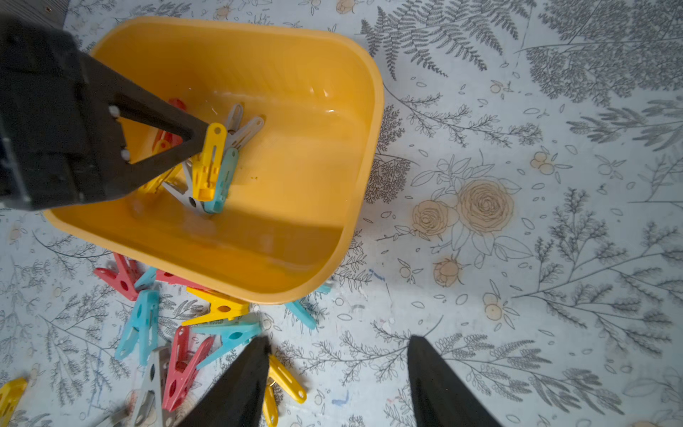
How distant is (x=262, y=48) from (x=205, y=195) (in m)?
0.12

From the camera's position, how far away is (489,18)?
0.21m

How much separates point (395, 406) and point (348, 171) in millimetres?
169

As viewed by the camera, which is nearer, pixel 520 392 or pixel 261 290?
pixel 261 290

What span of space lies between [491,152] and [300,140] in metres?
0.16

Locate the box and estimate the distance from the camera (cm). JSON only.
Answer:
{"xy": [374, 122], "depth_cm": 14.0}

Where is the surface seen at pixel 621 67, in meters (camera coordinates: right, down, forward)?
(0.219, -0.105, 0.184)

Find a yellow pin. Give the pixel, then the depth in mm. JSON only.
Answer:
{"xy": [210, 162], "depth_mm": 205}

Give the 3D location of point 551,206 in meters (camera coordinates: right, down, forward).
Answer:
(0.157, -0.005, 0.175)

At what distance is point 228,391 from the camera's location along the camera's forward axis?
66 mm

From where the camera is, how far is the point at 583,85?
186mm

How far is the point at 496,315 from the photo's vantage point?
169 millimetres

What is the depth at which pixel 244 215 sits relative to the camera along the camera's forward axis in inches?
8.43

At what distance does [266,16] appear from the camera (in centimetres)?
25.5

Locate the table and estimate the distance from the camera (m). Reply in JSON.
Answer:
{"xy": [555, 265], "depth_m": 0.168}

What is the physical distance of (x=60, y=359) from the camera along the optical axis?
0.22 m

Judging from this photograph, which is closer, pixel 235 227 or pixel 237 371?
pixel 237 371

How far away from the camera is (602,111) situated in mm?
180

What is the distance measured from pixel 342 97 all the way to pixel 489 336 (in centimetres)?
20.5
